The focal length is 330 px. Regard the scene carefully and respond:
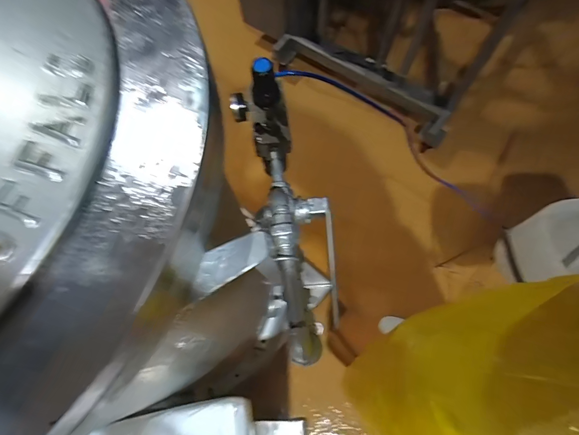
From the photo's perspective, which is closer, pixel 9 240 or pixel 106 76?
pixel 9 240

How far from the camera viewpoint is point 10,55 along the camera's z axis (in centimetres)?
29.3

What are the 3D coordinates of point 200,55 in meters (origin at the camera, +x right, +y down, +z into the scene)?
(-0.087, -0.159, 0.322)

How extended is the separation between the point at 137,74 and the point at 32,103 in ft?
0.301

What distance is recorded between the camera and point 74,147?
275 mm

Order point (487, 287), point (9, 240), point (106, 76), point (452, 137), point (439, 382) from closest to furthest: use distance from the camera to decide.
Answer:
point (9, 240) → point (106, 76) → point (439, 382) → point (487, 287) → point (452, 137)

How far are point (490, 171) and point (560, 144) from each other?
41.0 centimetres

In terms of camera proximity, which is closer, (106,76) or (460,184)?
(106,76)

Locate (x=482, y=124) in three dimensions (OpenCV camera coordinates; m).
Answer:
(1.025, -0.493, 1.744)

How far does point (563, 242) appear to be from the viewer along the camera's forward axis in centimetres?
92.7

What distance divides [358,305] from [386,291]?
0.550 ft

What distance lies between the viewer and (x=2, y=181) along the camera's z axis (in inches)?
10.06

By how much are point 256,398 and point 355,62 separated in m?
1.696

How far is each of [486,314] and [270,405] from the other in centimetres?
93.5

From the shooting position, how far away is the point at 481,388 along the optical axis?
80.5cm

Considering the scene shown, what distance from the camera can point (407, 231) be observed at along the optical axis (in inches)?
68.42

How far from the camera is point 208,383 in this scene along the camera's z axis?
1.224 meters

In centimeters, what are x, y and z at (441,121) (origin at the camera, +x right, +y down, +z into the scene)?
(74.2, -46.8, 160.3)

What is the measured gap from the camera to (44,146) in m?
0.269

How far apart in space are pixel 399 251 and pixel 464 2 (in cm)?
159.3

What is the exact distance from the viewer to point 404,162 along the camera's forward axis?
1.946m

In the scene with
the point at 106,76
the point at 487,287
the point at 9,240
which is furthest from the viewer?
the point at 487,287

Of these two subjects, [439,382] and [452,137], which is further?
[452,137]
